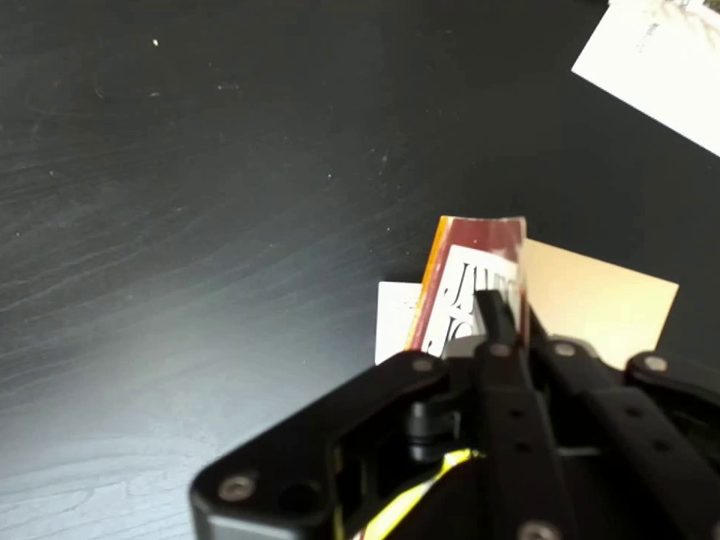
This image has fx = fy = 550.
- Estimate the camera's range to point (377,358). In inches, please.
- Approximately 10.8 in
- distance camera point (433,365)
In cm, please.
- Approximately 11.9 cm
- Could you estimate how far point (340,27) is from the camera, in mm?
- Approximately 285 mm
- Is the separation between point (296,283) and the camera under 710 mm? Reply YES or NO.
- YES
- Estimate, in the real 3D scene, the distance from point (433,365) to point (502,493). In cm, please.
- Approximately 4.6 cm
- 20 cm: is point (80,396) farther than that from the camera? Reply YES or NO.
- YES
